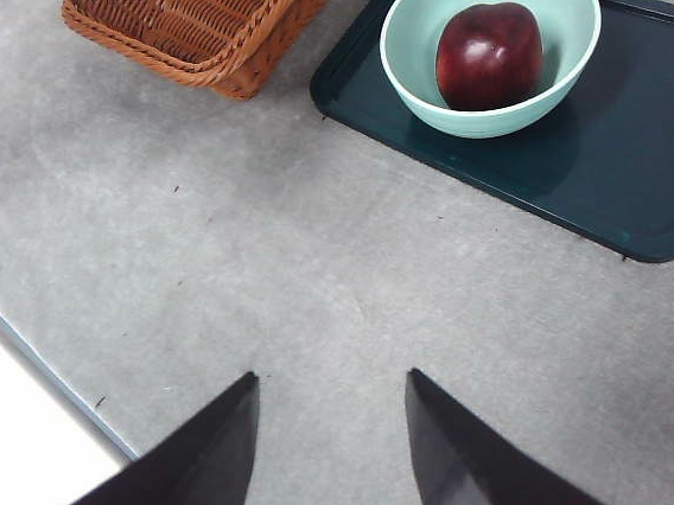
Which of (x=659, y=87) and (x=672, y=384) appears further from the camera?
(x=659, y=87)

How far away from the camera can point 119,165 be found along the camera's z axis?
0.42 meters

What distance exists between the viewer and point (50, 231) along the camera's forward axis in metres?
0.42

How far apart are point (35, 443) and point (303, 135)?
27.5cm

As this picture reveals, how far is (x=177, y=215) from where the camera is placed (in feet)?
1.28

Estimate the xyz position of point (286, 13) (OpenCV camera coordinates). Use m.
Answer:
(-0.035, -0.167, 0.377)

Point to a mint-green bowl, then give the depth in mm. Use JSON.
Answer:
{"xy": [415, 31], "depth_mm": 344}

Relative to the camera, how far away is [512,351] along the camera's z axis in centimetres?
29.2

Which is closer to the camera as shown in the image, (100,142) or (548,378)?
(548,378)

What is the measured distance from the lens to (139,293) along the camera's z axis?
371 mm

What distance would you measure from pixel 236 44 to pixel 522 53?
0.18 metres

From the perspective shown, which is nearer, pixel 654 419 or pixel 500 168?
pixel 654 419

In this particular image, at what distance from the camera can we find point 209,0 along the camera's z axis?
0.46 metres

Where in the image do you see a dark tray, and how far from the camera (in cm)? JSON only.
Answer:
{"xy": [605, 168], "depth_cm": 31.4}

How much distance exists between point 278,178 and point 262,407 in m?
0.16

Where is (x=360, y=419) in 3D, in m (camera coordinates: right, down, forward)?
(0.013, 0.094, 0.299)

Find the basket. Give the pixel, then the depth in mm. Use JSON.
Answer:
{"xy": [196, 26], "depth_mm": 448}

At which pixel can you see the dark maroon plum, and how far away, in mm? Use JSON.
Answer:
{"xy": [487, 55], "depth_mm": 299}

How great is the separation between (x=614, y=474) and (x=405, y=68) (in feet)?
0.82

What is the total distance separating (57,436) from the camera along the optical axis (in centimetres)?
34.4

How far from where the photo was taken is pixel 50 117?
1.533 ft
